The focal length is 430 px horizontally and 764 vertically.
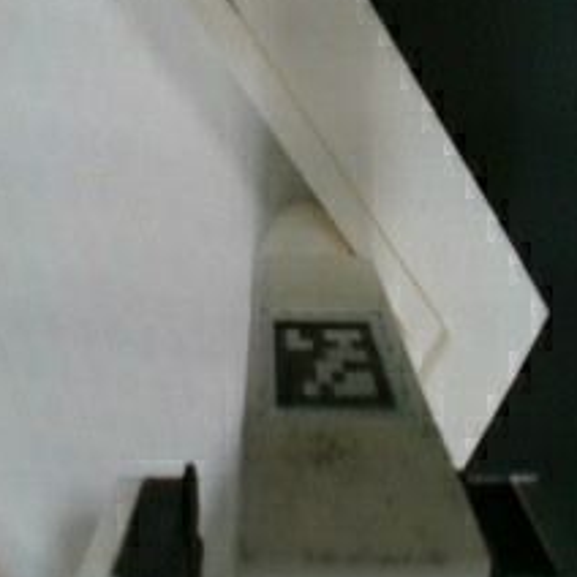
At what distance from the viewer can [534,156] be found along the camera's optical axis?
0.136m

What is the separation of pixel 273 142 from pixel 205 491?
0.074m

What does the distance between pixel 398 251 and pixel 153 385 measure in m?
0.084

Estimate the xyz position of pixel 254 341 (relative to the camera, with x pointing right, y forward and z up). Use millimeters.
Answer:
(-7, 83, -6)

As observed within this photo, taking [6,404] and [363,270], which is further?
[6,404]

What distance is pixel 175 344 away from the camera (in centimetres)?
14.2

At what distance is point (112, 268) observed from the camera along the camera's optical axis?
0.136m

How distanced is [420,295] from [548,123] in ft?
0.196

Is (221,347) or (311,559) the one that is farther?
(221,347)

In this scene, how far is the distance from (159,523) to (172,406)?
0.247 feet

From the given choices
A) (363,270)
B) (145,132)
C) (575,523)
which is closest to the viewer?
(363,270)

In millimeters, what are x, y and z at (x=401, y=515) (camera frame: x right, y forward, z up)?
(14, 55, -16)

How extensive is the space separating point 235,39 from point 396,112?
0.039 m

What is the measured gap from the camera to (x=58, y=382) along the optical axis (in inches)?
5.63

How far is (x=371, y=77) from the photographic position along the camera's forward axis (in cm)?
10.1

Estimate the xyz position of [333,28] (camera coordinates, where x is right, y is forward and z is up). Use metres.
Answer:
(0.010, 0.099, 0.034)

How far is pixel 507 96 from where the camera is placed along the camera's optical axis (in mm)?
132

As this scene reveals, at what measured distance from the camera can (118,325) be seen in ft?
0.459

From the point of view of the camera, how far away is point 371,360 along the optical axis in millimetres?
80

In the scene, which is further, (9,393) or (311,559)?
(9,393)

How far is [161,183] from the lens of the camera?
5.19 inches

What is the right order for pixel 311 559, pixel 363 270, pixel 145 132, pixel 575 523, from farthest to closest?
pixel 575 523 > pixel 145 132 > pixel 363 270 > pixel 311 559

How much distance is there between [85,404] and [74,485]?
0.019 m
